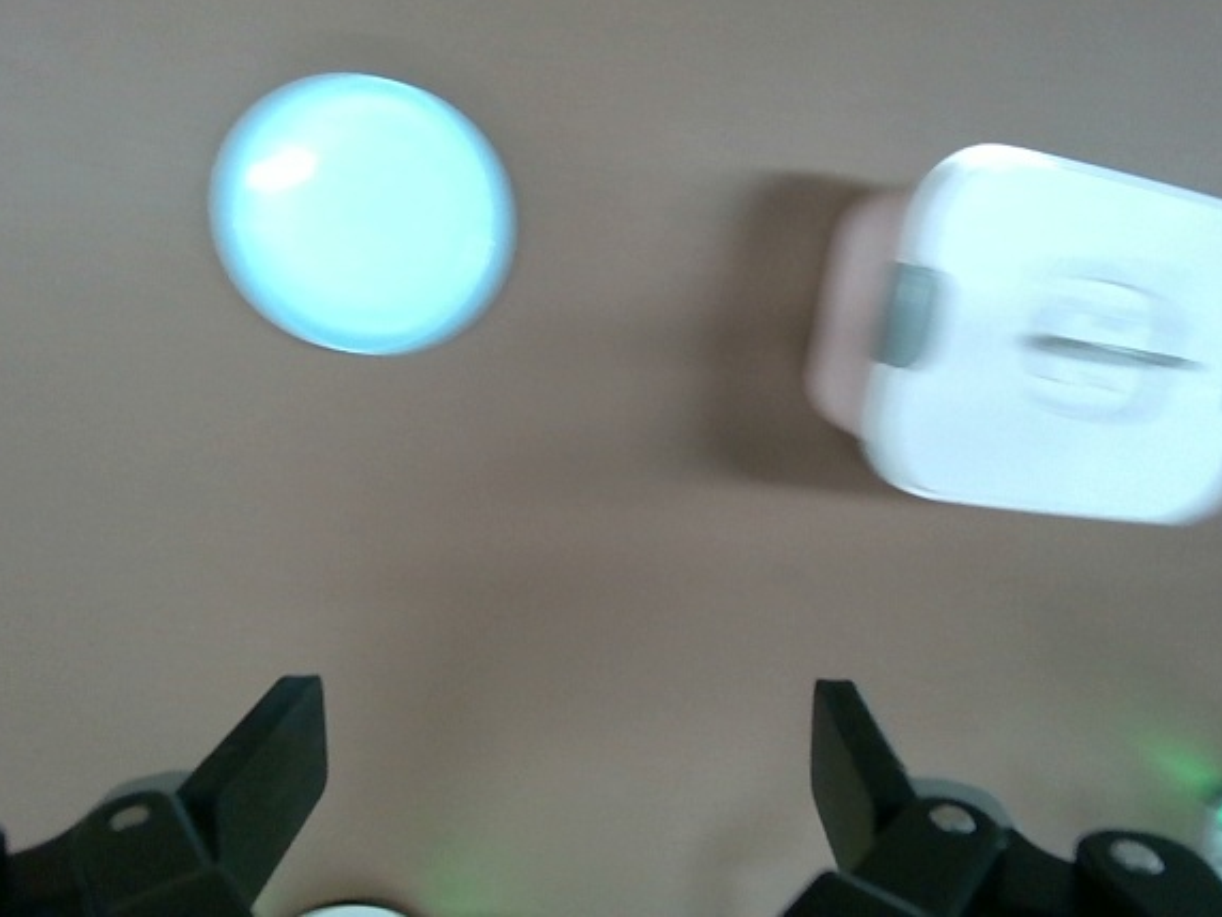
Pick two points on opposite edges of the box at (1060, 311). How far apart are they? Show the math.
Actual size ≈ 23.8 cm
Endpoints: (1025, 508), (1087, 166)
Apparent size = √((1087 − 1025)² + (508 − 166)²) = 348 px
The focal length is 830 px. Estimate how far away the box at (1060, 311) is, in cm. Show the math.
Depth = focal length × actual size ÷ apparent size = 830 × 23.8 ÷ 348 = 56.8 cm
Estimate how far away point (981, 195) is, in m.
0.53
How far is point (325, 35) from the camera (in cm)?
55.0
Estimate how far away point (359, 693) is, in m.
0.65
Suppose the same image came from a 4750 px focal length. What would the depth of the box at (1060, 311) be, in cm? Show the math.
Depth = focal length × actual size ÷ apparent size = 4750 × 23.8 ÷ 348 = 324.9 cm
